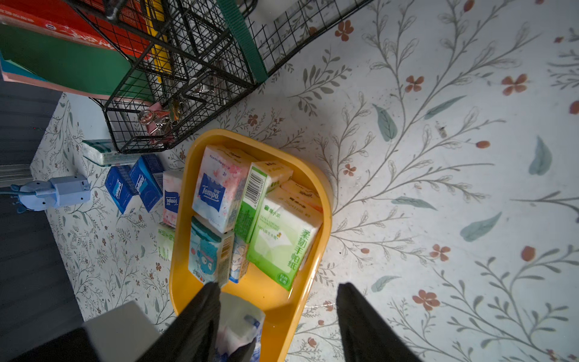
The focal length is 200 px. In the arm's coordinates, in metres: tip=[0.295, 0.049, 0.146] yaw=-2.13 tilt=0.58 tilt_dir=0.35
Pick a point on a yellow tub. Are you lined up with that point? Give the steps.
Yellow tub: at (282, 304)
Where the gripper would land: (325, 233)
Error right in the picture: about -0.070 m
Error up in the picture: about -0.125 m
Picture right, in the arm's axes = (cos(yaw), sin(yaw)) = (cos(-2.13), sin(-2.13)) = (-0.531, -0.848)
Picture up, in the arm's axes = (-sin(yaw), cos(yaw)) = (0.848, -0.531)
Move = error right * picture right + error up * picture up = -0.070 * (-0.531, -0.848) + (-0.125) * (0.848, -0.531) = (-0.069, 0.126) m
Goal = tip + move = (0.295, 0.049) + (-0.069, 0.126) = (0.226, 0.175) m
Length of the move = sqrt((-0.069)^2 + 0.126^2) = 0.144 m
Lined up (within 0.02 m)? 0.144 >= 0.02, so no
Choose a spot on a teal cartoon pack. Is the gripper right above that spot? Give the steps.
Teal cartoon pack: at (210, 246)
Where the gripper would land: (325, 233)
Error right in the picture: about -0.125 m
Error up in the picture: about -0.036 m
Picture right, in the arm's axes = (cos(yaw), sin(yaw)) = (cos(-2.13), sin(-2.13)) = (-0.531, -0.848)
Picture up, in the arm's axes = (-sin(yaw), cos(yaw)) = (0.848, -0.531)
Move = error right * picture right + error up * picture up = -0.125 * (-0.531, -0.848) + (-0.036) * (0.848, -0.531) = (0.036, 0.125) m
Goal = tip + move = (0.295, 0.049) + (0.036, 0.125) = (0.331, 0.174) m
Length of the move = sqrt(0.036^2 + 0.125^2) = 0.130 m
Lined up (within 0.02 m)? 0.130 >= 0.02, so no
